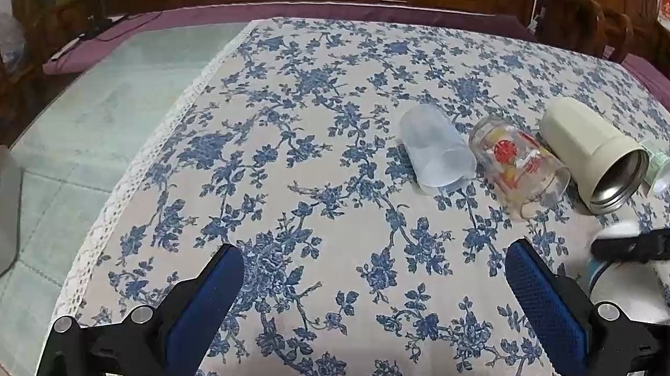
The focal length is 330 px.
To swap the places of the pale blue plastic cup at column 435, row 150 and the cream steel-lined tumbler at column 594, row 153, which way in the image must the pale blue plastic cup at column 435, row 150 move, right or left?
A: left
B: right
B: right
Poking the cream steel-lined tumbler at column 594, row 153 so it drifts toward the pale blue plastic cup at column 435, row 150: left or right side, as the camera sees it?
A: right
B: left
A: right
